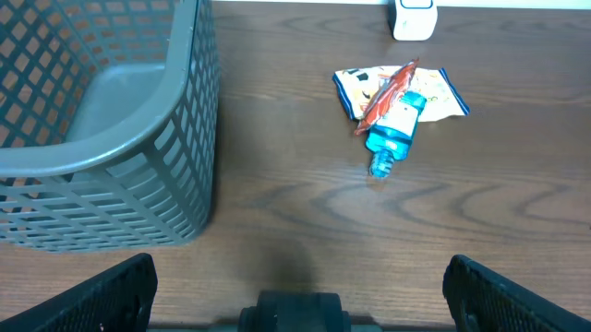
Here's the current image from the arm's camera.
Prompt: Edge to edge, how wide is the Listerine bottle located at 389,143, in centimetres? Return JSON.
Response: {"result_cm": 6.7}

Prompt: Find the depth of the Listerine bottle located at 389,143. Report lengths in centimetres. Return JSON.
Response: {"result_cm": 47.3}

